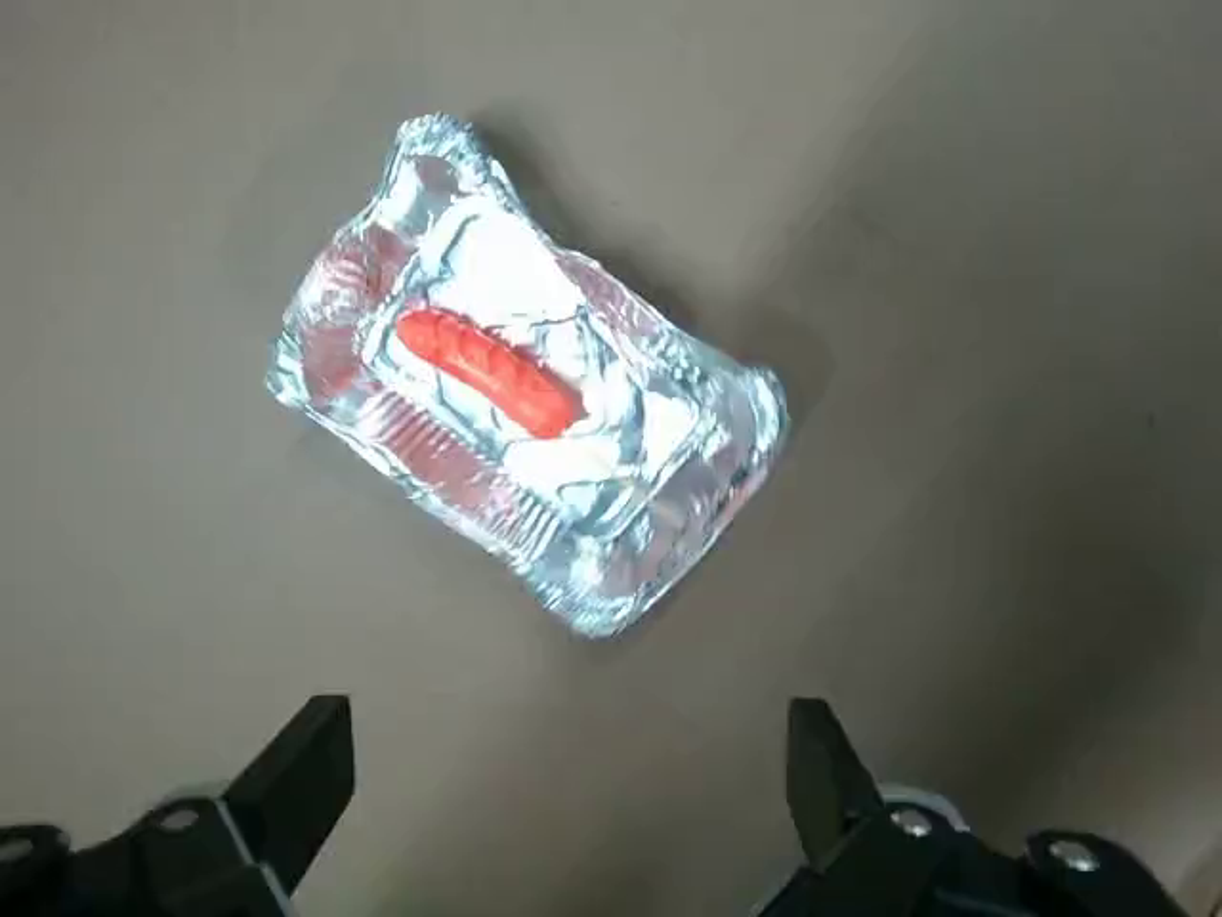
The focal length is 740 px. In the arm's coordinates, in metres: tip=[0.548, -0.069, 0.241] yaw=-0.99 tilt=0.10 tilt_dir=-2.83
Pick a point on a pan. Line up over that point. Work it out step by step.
Pan: at (631, 507)
Going straight down, the gripper lands at: (617, 466)
Error right in the picture ≈ 0.007 m
Error up in the picture ≈ -0.021 m
Picture right, in the arm's axes = (cos(yaw), sin(yaw)) = (cos(-0.99), sin(-0.99)) = (0.549, -0.836)
Picture up, in the arm's axes = (-sin(yaw), cos(yaw)) = (0.836, 0.549)
Move = error right × picture right + error up × picture up = 0.007 × (0.549, -0.836) + (-0.021) × (0.836, 0.549) = (-0.014, -0.017) m
New position = tip + move = (0.548, -0.069) + (-0.014, -0.017) = (0.534, -0.086) m
Length of the move = √((-0.014)² + (-0.017)²) = 0.022 m
Lined up already (within 0.02 m)? 0.022 ≥ 0.02, so no
